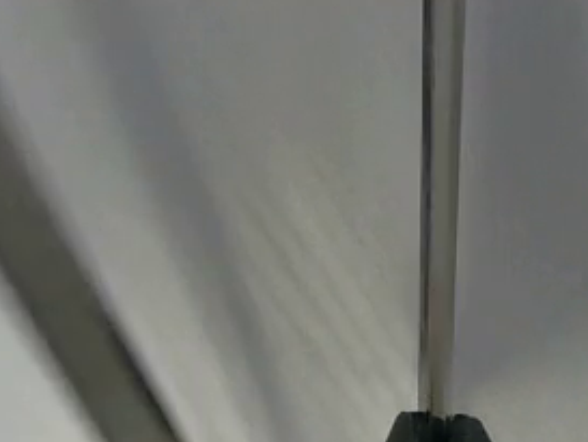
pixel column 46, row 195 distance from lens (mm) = 159
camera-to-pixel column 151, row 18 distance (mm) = 144
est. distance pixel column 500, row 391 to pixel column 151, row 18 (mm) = 87
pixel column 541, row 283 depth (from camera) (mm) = 142
